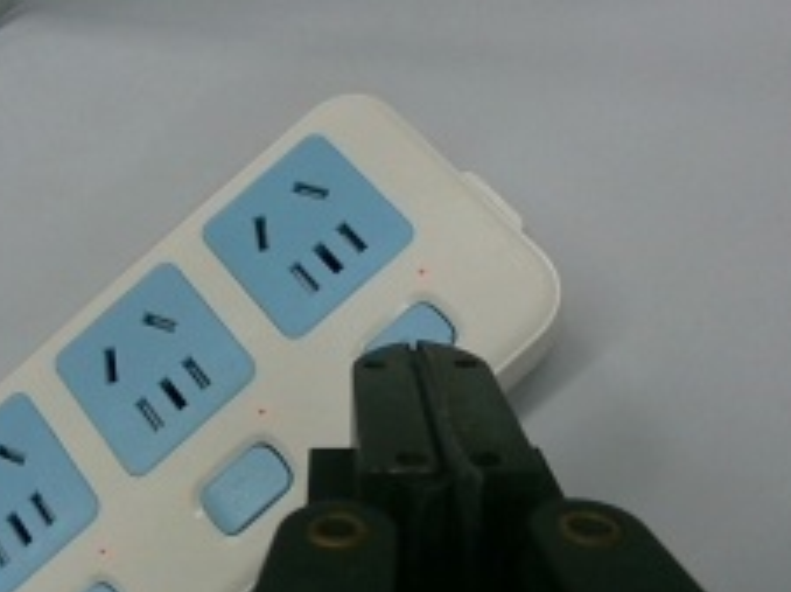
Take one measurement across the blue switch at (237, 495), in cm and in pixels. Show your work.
Actual size ≈ 1.8 cm
Edge pixels: (211, 520), (279, 458)
Size in the image = √((279 − 211)² + (520 − 458)²) = 92 px
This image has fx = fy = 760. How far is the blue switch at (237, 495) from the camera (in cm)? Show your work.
Depth = focal length × actual size / size in the image = 760 × 1.8 / 92 = 14.9 cm
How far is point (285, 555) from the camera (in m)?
0.07
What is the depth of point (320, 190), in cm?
16.1
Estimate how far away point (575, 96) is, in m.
0.19
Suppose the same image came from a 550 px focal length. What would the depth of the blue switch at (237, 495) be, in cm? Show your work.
Depth = focal length × actual size / size in the image = 550 × 1.8 / 92 = 10.8 cm
